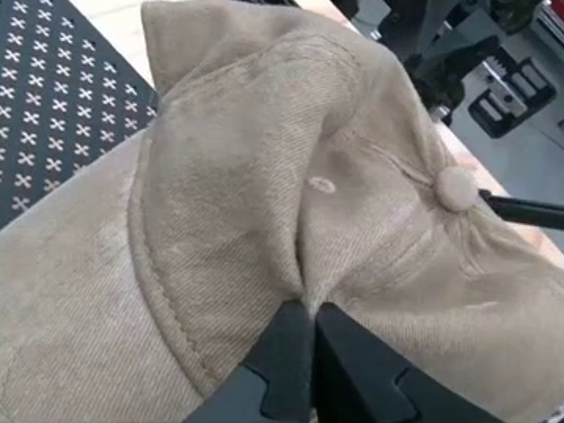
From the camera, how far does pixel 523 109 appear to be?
1.248 ft

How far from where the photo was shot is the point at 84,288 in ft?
0.411

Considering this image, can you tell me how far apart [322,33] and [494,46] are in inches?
10.42

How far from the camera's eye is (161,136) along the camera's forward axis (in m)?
0.143

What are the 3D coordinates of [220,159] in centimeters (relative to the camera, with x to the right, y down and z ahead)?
(-1.5, -1.3, 12.8)

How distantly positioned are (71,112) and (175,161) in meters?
0.130

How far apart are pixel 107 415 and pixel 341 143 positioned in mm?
93

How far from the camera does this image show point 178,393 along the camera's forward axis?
112 millimetres

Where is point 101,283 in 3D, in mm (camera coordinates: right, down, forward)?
(-45, 18, 125)

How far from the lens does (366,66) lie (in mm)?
145

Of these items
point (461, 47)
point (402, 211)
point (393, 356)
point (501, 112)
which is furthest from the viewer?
point (501, 112)

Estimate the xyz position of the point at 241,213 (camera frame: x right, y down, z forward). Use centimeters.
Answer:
(-1.0, 0.1, 12.1)

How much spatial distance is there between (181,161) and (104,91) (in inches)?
5.71

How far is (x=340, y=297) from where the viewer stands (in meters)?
0.118

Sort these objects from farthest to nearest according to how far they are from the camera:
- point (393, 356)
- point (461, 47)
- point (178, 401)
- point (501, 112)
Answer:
point (501, 112)
point (461, 47)
point (178, 401)
point (393, 356)

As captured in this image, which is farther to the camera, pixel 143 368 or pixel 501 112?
pixel 501 112

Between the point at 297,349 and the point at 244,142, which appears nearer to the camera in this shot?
the point at 297,349

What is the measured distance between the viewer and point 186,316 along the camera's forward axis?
0.117m

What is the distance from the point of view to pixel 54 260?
0.436 ft

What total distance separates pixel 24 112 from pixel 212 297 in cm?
15.9

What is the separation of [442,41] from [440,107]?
0.202ft

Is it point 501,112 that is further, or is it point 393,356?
point 501,112

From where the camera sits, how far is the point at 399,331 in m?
0.117
